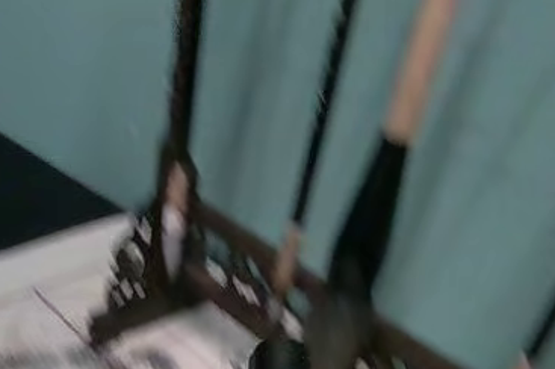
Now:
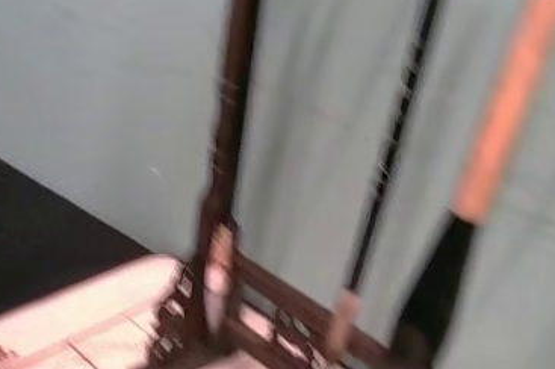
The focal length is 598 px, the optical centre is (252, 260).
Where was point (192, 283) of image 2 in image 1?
[152, 228]
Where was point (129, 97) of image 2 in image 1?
[106, 56]
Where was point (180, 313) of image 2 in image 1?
[140, 259]
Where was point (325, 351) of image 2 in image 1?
[274, 290]
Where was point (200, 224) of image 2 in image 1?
[160, 168]
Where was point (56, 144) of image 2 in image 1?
[37, 106]
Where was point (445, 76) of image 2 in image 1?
[404, 25]
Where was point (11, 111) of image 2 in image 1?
out of view
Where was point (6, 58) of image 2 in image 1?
out of view
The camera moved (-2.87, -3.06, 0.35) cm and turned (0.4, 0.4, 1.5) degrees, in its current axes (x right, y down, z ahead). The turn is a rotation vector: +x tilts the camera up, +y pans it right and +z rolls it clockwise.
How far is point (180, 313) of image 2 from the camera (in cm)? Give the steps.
Match in image 1: (140, 259)
Lens distortion: small
Corrected for the turn = (140, 259) rotated by (-0.4, -0.4, -1.5) degrees = (136, 266)
Shift in y = 266 - 313 = -47 px
Pixels from centre = 266 - 260 = 6 px
Depth = (focal length * move down - pixels from centre * move ahead) / shift = (598 * (-3.06) - 6 * 0.35) / (-47) = (-1829.88 - 2.1) / (-47) = -1831.98 / (-47) = 39.0 cm
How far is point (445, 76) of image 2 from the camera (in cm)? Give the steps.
Match in image 1: (404, 25)
Lens distortion: small
Corrected for the turn = (404, 25) rotated by (-0.4, -0.4, -1.5) degrees = (393, 26)
Shift in x = 393 - 445 = -52 px
Pixels from centre = 393 - 252 = 141 px
Depth = (focal length * move right - pixels from centre * move ahead) / shift = (598 * (-2.87) - 141 * 0.35) / (-52) = (-1716.26 - 49.35) / (-52) = -1765.61 / (-52) = 34.0 cm
